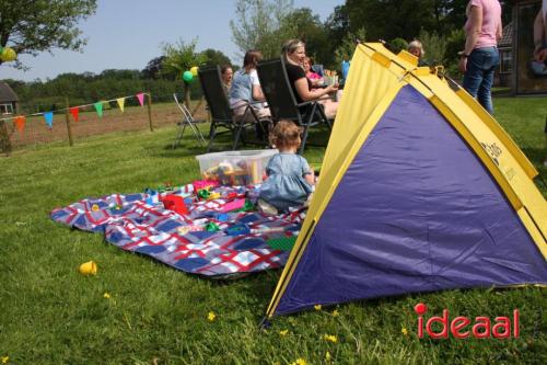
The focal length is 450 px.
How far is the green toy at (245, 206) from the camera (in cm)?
400.0
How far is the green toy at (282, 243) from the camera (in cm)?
293.9
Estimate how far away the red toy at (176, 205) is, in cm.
399.0
